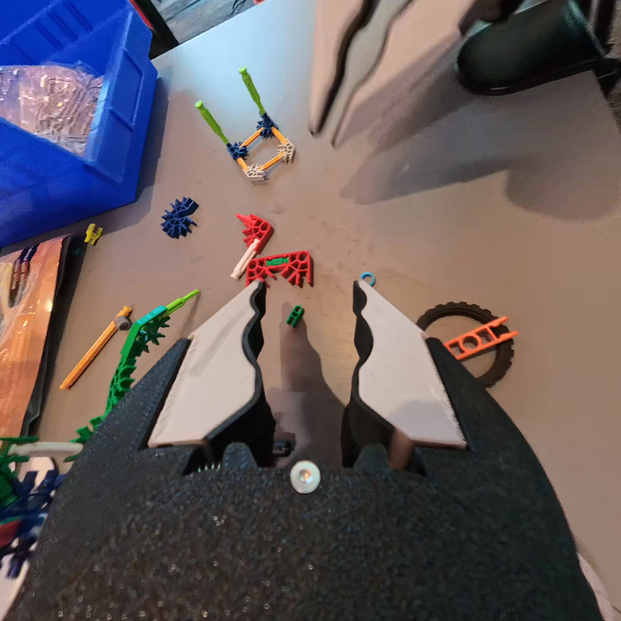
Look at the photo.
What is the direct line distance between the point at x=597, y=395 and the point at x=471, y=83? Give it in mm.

192 millimetres

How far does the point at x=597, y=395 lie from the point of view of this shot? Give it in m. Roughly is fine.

0.11 metres

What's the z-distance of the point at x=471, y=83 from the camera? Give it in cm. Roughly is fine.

17 centimetres

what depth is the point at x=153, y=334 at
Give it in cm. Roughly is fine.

17 centimetres

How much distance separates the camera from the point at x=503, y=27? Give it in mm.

169 millimetres

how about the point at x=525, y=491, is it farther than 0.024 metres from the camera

yes

